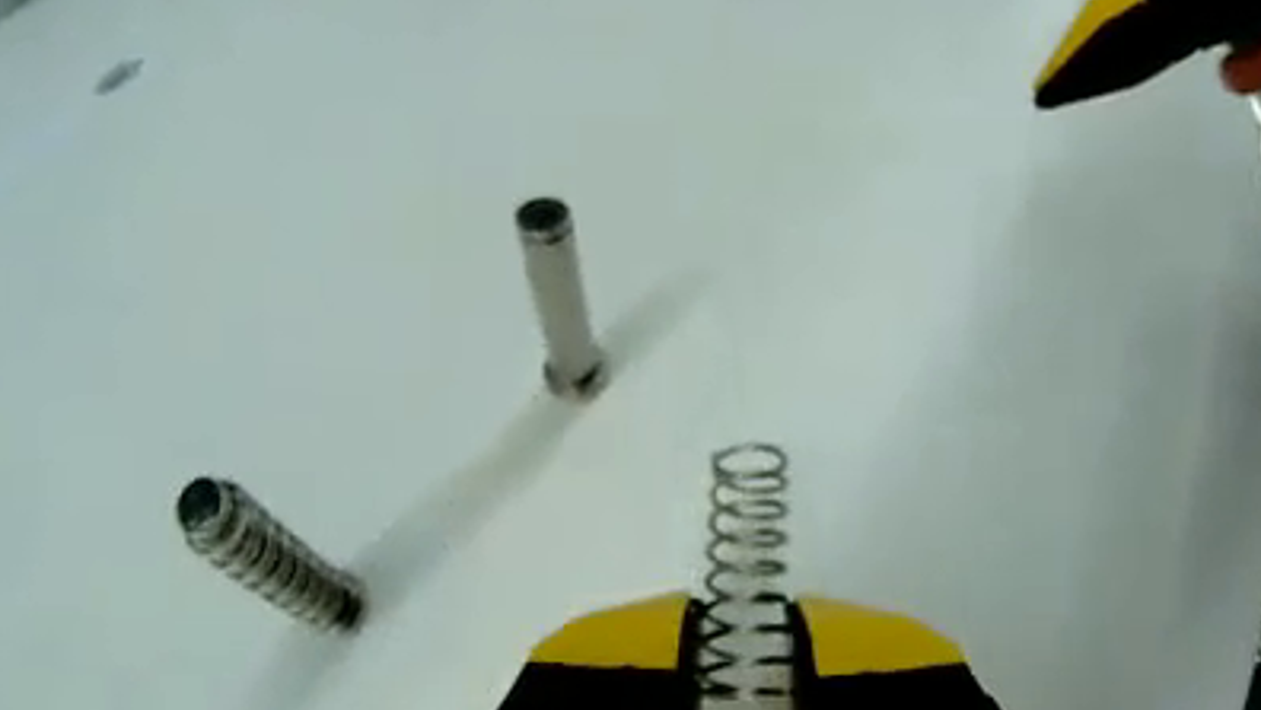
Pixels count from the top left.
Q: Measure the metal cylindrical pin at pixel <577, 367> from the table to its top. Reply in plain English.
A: It's 0.057 m tall.
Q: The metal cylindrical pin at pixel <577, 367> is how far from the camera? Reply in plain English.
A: It's 0.165 m away.
